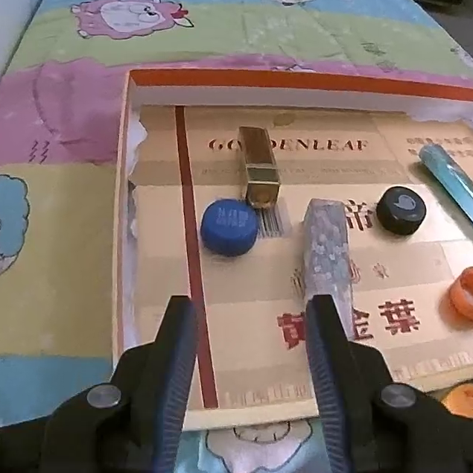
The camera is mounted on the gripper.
> Would the black cap @ 398,209 be narrow enough to fit between fingers spread 49 mm apart? Yes or no?
Yes
> Does the black cap @ 398,209 need moving right or left to be centred horizontally in the frame?
Left
